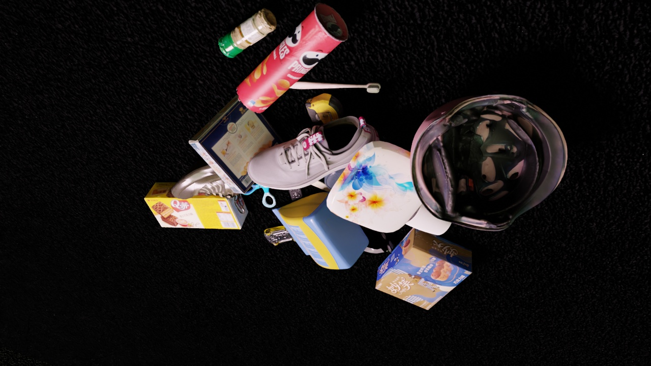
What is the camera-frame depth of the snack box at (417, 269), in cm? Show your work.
Edges: (390, 252), (462, 281)
Physical size across the view ≈ 18.8 cm
Size in pixels = sqrt((462 - 390)^2 + (281 - 252)^2) = 78 px
Focal length ≈ 470 px
Distance from the camera = focal length * physical size / size in pixels = 470 * 18.8 / 78 = 113.3 cm
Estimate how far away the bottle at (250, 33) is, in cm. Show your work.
Edges: (221, 52), (274, 14)
Physical size across the view ≈ 11.2 cm
Size in pixels = sqrt((274 - 221)^2 + (52 - 14)^2) = 65 px
Distance from the camera = focal length * physical size / size in pixels = 470 * 11.2 / 65 = 81.0 cm
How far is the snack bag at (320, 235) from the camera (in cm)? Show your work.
Edges: (291, 202), (354, 263)
Physical size across the view ≈ 20.3 cm
Size in pixels = sqrt((354 - 291)^2 + (263 - 202)^2) = 88 px
Distance from the camera = focal length * physical size / size in pixels = 470 * 20.3 / 88 = 108.4 cm
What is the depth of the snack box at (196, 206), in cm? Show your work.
Edges: (147, 204), (246, 207)
Physical size across the view ≈ 24.8 cm
Size in pixels = sqrt((246 - 147)^2 + (207 - 204)^2) = 99 px
Distance from the camera = focal length * physical size / size in pixels = 470 * 24.8 / 99 = 117.7 cm
